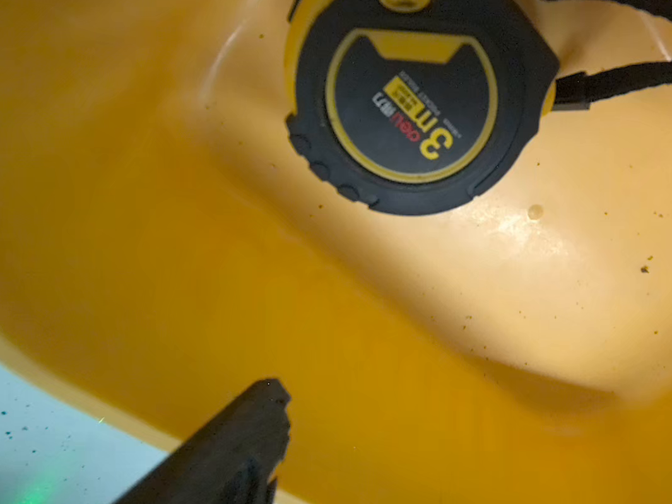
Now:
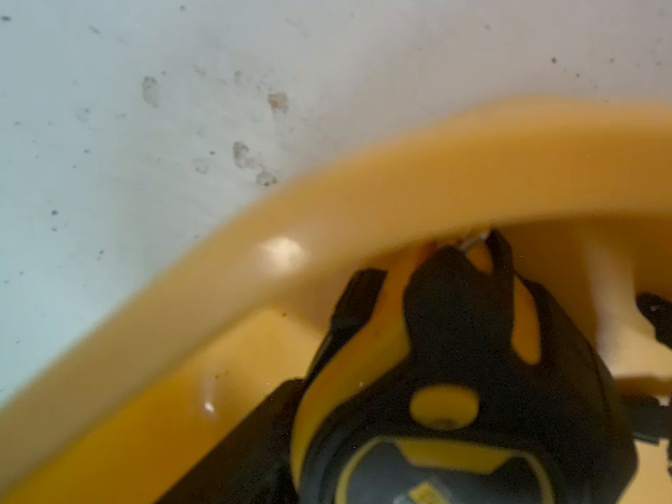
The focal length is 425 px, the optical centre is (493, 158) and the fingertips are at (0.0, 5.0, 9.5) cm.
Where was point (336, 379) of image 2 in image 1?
out of view
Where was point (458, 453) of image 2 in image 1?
[419, 44]
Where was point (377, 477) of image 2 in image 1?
[357, 74]
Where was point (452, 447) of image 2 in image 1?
[414, 38]
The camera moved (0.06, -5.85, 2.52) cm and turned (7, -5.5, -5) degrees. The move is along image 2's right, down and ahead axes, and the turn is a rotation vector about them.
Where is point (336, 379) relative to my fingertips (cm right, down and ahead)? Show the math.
In image 1: out of view, so can't triangulate
Estimated depth ≈ 7.9 cm
Right of the camera ≈ -2.9 cm
Down from the camera ≈ 3.9 cm
Offset = (right, down, depth) - fingertips = (-2.9, 3.9, 7.9) - (0.0, 5.0, 9.5) = (-2.9, -1.1, -1.6) cm
Between the fingers? maybe
